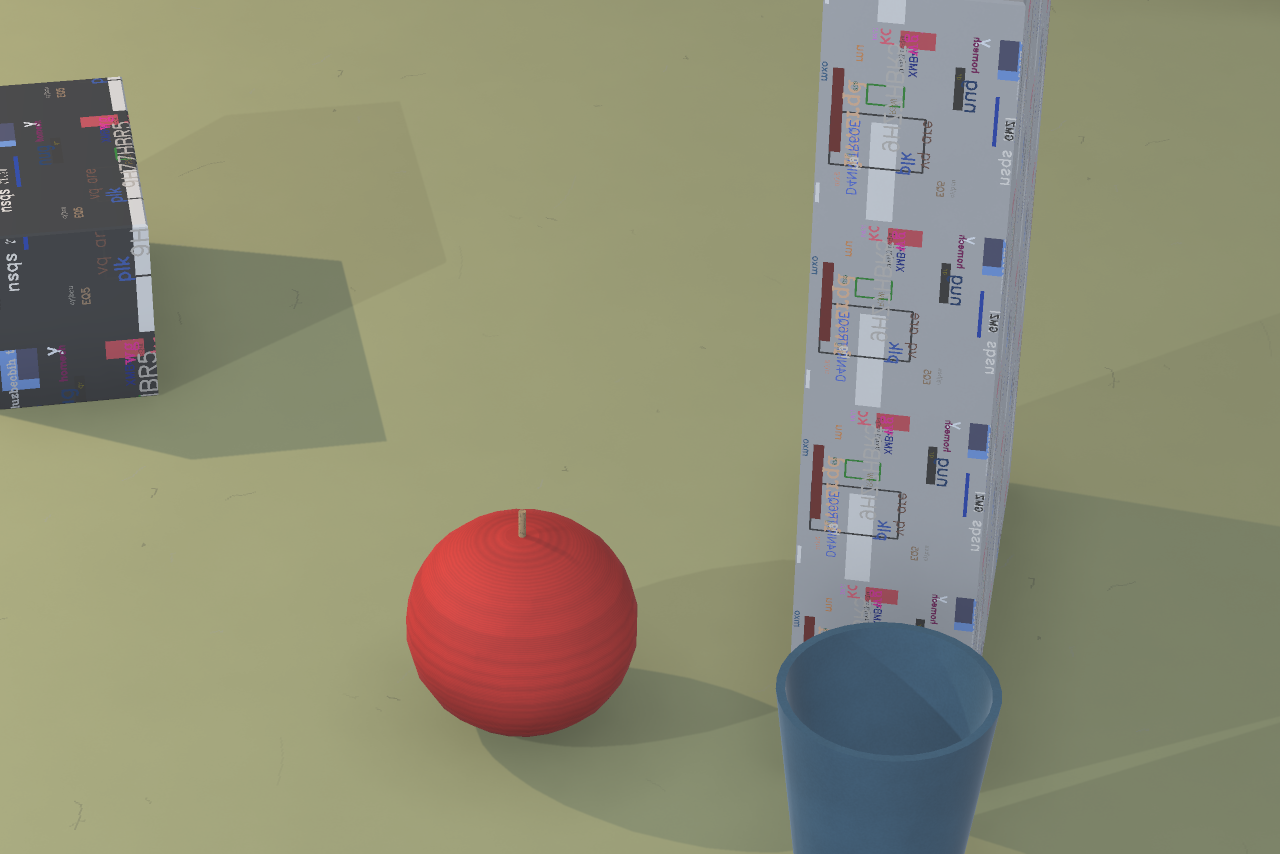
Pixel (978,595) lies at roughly 1.30 m from the camera.
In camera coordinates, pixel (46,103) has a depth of 1.56 m.
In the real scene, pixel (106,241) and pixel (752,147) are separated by 0.34 m, point to point.
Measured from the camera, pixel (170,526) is 1.46 m away.
